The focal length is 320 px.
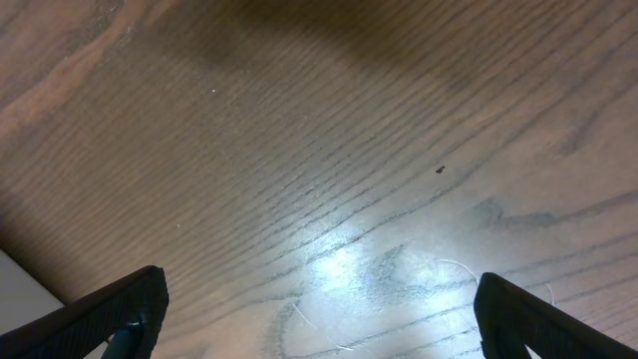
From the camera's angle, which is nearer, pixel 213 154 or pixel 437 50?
pixel 437 50

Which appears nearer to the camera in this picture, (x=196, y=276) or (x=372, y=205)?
(x=372, y=205)

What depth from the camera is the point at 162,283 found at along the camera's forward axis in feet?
0.31

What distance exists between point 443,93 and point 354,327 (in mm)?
156

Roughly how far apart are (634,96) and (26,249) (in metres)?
0.37

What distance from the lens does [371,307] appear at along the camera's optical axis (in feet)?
0.68

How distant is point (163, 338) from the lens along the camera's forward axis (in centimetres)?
23.3

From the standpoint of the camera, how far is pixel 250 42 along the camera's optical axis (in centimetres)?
16.8

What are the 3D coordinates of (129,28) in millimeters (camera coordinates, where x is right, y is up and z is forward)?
(-100, 80, 172)

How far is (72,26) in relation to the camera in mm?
174

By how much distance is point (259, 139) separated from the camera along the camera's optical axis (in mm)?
183

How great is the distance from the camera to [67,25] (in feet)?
0.57

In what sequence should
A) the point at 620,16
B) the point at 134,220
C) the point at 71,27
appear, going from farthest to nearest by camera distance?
1. the point at 134,220
2. the point at 71,27
3. the point at 620,16

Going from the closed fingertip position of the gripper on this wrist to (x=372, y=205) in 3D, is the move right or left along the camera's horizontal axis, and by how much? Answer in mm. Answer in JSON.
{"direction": "right", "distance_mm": 33}

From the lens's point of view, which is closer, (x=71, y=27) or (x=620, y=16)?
(x=620, y=16)

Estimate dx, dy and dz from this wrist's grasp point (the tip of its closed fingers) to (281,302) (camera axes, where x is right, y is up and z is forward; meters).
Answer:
(-0.023, -0.048, 0.119)

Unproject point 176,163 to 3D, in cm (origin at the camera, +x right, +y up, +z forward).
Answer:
(-8.3, 0.9, 19.2)

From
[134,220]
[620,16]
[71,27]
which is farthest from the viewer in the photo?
[134,220]

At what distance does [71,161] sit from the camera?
199 mm

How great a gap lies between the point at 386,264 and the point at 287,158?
8.9 centimetres

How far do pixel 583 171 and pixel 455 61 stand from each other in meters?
0.09

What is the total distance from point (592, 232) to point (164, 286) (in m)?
0.22

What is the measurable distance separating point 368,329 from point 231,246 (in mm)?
105

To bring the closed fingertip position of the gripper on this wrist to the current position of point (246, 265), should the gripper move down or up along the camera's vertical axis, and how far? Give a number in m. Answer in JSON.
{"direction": "down", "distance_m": 0.021}

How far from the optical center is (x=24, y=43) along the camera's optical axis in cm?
18.0

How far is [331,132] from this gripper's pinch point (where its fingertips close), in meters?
0.10

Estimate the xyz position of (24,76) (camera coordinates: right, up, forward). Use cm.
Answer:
(-16.9, 5.9, 18.5)
